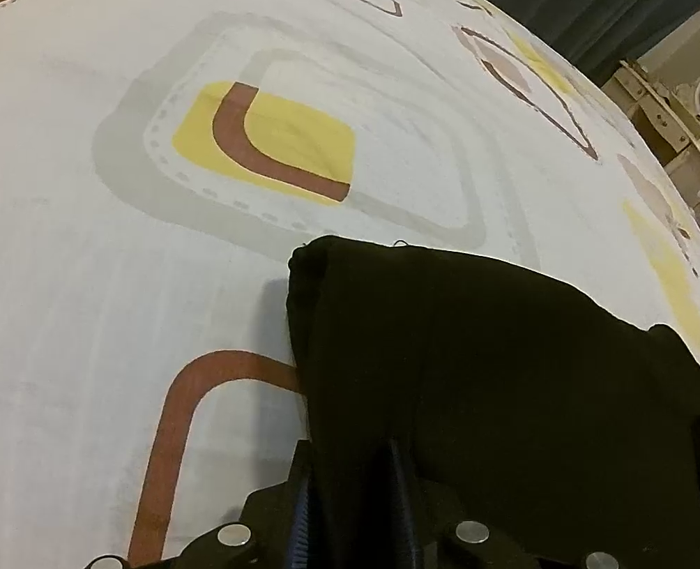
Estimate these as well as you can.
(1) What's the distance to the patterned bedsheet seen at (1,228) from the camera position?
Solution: 10.7 centimeters
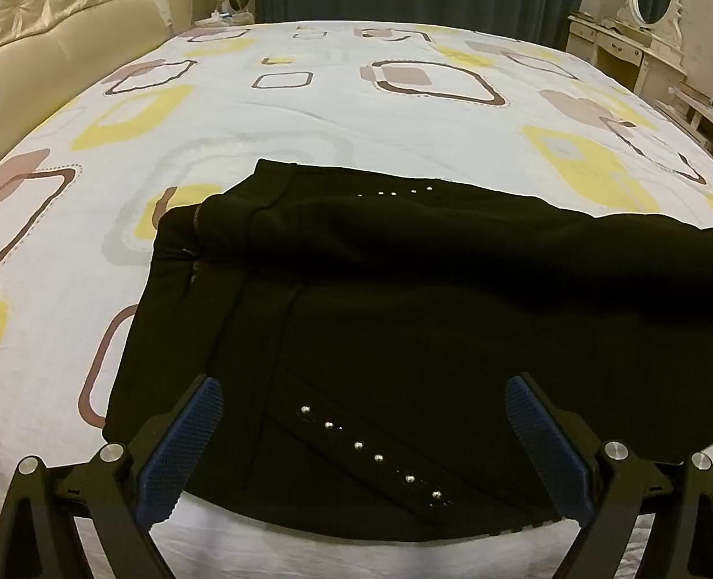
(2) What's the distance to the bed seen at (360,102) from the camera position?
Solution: 47.3 centimeters
